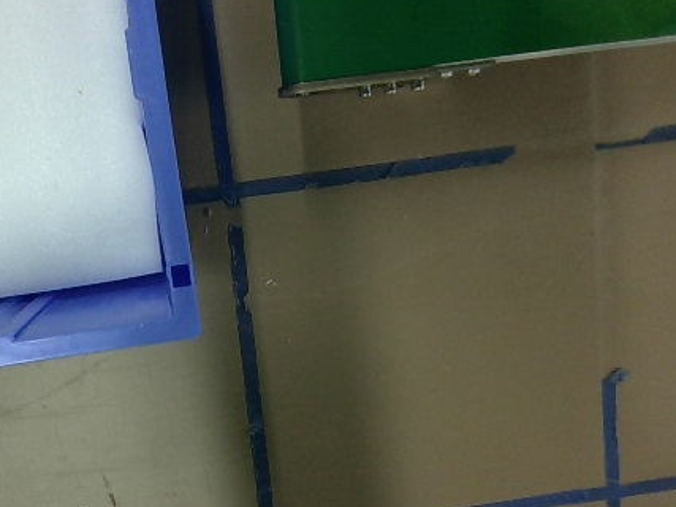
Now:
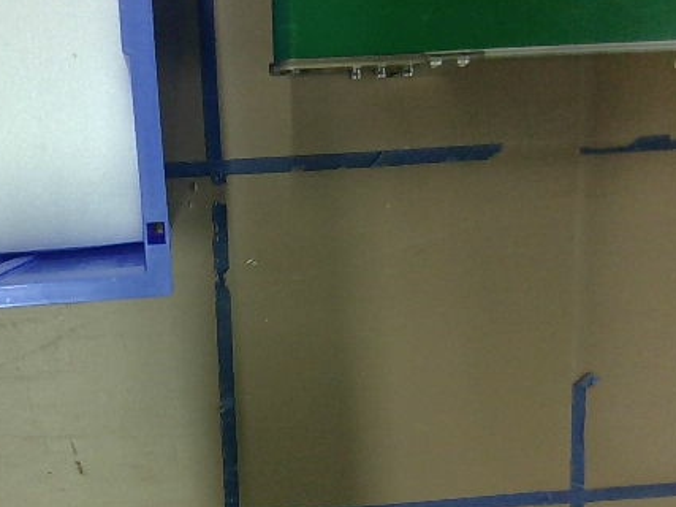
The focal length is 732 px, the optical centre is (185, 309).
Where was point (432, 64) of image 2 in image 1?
[444, 75]
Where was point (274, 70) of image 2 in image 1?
[283, 94]
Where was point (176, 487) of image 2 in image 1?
out of view
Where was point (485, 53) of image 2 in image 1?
[495, 60]
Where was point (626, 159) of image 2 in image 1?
[641, 152]
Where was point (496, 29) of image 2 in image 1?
[505, 37]
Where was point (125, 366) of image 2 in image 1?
[152, 396]
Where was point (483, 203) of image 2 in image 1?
[500, 207]
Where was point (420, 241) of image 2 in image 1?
[439, 250]
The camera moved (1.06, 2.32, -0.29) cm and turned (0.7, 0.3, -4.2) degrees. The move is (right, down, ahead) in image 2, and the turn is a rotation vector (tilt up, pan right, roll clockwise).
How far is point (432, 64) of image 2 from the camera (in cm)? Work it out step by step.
Same point in image 1: (444, 75)
Lens distortion: small
Without the rotation = (444, 75) rotated by (-0.7, -0.3, 4.2) degrees = (455, 105)
Disparity in y = 105 - 64 = 41 px
Pixels from centre = 105 - 309 = -204 px
Depth = (focal length * move down - pixels from centre * move ahead) / disparity = (732 * 2.32 - (-204) * (-0.29)) / 41 = (1698.24 - 59.16) / 41 = 1639.08 / 41 = 40.0 cm
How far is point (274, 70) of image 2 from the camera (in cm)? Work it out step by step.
Same point in image 1: (283, 94)
Lens distortion: small
Without the rotation = (283, 94) rotated by (-0.7, -0.3, 4.2) degrees = (294, 111)
Disparity in y = 111 - 70 = 41 px
Pixels from centre = 111 - 309 = -198 px
Depth = (focal length * move down - pixels from centre * move ahead) / disparity = (732 * 2.32 - (-198) * (-0.29)) / 41 = (1698.24 - 57.42) / 41 = 1640.82 / 41 = 40.0 cm
